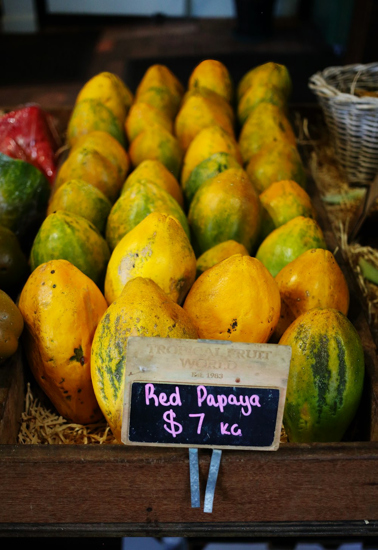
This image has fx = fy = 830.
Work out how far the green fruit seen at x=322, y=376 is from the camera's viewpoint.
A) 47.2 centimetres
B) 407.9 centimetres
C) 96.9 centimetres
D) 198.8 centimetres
C)
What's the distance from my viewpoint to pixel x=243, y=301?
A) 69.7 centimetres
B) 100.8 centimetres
B)
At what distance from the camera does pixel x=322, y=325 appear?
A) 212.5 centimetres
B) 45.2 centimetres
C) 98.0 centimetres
C)
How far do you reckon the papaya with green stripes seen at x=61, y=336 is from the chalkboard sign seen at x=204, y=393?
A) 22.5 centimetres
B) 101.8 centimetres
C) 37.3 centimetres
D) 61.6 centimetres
A)
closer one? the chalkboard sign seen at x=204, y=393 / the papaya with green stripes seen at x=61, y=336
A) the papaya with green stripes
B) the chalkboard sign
B)
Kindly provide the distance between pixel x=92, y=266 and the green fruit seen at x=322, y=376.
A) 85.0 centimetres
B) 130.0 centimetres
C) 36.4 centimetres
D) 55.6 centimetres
C)
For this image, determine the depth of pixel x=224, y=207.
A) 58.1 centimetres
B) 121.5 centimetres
B)
